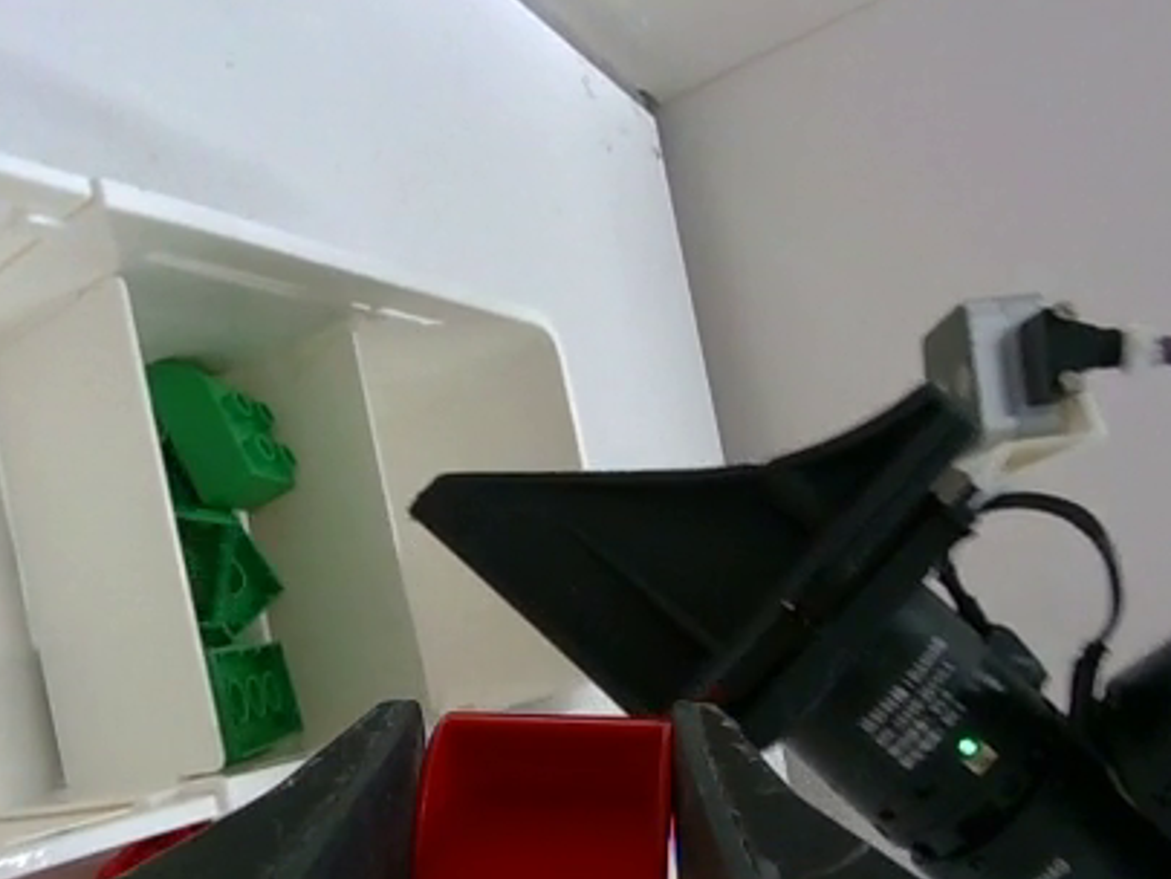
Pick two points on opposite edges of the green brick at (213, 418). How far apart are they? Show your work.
Actual span ≈ 4.8 cm
Edges: (185, 360), (257, 505)
Apparent span = √((257 − 185)² + (505 − 360)²) = 162 px
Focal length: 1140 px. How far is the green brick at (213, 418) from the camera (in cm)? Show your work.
Depth = focal length × actual span / apparent span = 1140 × 4.8 / 162 = 33.8 cm
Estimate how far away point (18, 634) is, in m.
0.303
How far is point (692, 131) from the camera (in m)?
0.867
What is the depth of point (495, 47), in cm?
63.7
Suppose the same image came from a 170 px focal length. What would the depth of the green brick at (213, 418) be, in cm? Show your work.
Depth = focal length × actual span / apparent span = 170 × 4.8 / 162 = 5.0 cm
